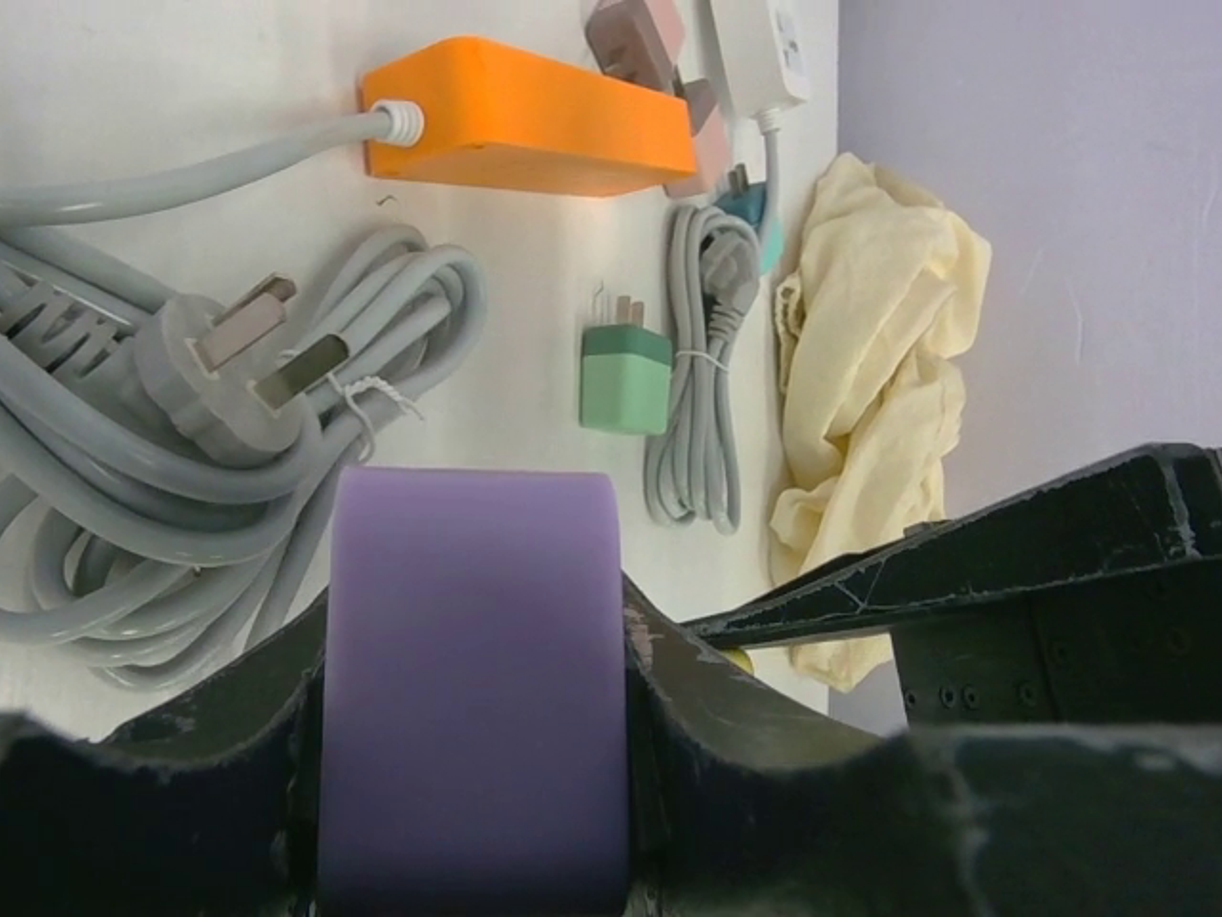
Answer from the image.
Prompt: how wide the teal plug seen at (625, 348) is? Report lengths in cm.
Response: roughly 4.1 cm

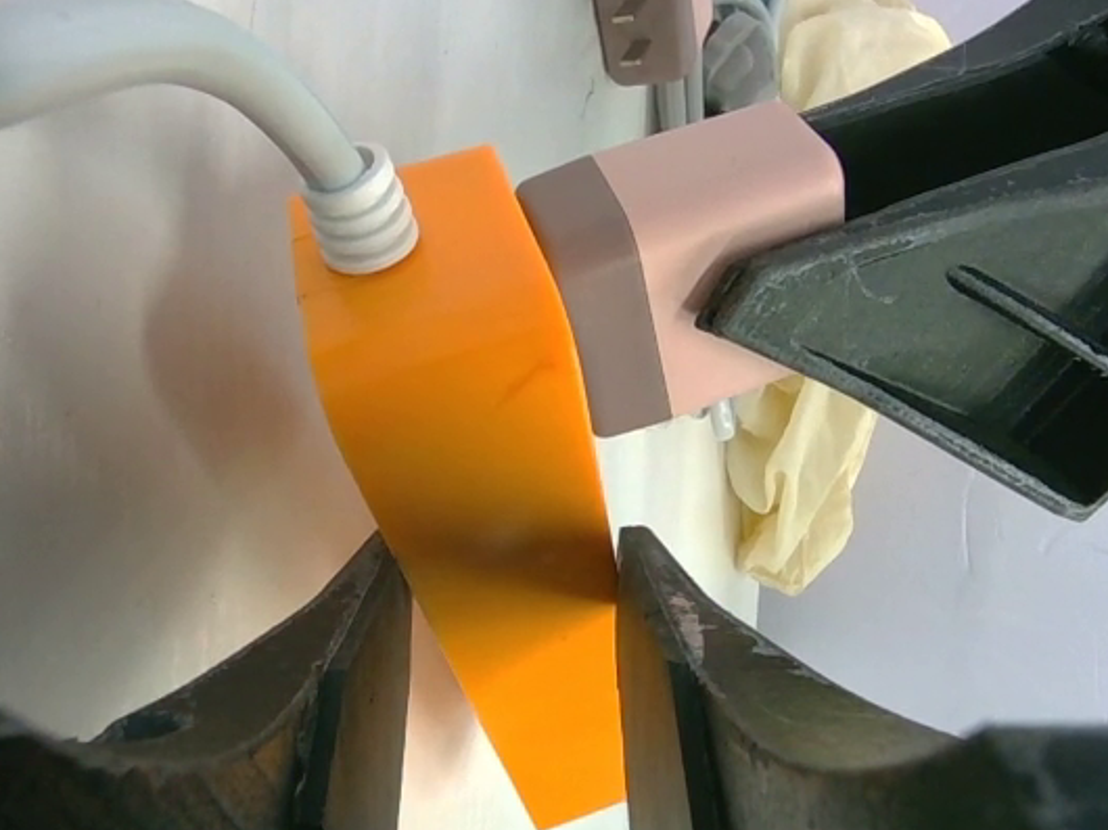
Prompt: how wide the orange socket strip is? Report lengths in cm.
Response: roughly 2.9 cm

